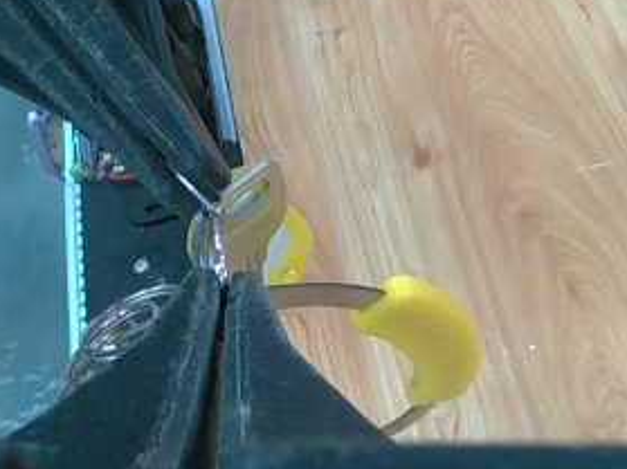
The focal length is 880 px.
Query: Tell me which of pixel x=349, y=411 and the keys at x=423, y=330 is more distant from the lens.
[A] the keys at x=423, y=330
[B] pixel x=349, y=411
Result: A
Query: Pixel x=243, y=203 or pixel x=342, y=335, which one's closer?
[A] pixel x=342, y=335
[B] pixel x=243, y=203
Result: B
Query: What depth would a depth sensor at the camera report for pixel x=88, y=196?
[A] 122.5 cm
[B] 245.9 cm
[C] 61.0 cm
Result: C
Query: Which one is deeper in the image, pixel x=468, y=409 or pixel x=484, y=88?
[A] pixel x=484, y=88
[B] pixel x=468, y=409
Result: A
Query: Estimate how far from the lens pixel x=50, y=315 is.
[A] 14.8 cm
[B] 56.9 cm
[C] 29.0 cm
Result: B
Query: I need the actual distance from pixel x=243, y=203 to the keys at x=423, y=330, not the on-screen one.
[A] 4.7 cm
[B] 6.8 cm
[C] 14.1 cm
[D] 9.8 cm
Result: A
